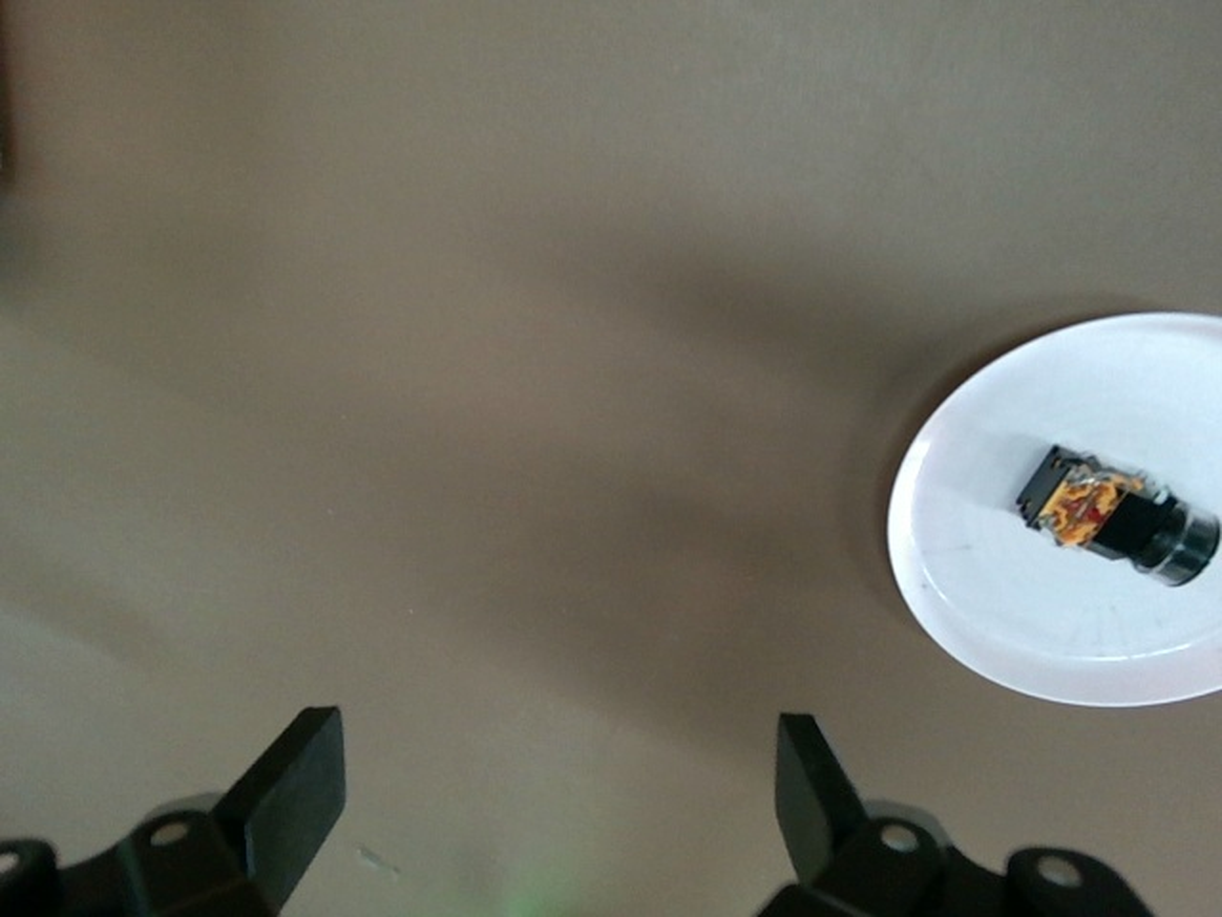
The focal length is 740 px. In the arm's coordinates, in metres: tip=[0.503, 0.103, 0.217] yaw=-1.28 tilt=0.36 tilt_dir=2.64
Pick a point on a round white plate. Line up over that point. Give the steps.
Round white plate: at (1054, 621)
Spot straight below the gripper: (705, 427)
Offset right in the image ≈ 0.168 m
Offset up in the image ≈ -0.084 m
Image right, in the arm's axes = (cos(yaw), sin(yaw)) = (cos(-1.28), sin(-1.28)) = (0.287, -0.958)
Image up, in the arm's axes = (-sin(yaw), cos(yaw)) = (0.958, 0.287)
Move = offset right × image right + offset up × image up = 0.168 × (0.287, -0.958) + (-0.084) × (0.958, 0.287) = (-0.032, -0.185) m
Goal = tip + move = (0.503, 0.103) + (-0.032, -0.185) = (0.471, -0.082) m
Distance to move = √((-0.032)² + (-0.185)²) = 0.188 m
Lined up before moving (within 0.02 m)? 0.188 ≥ 0.02, so no
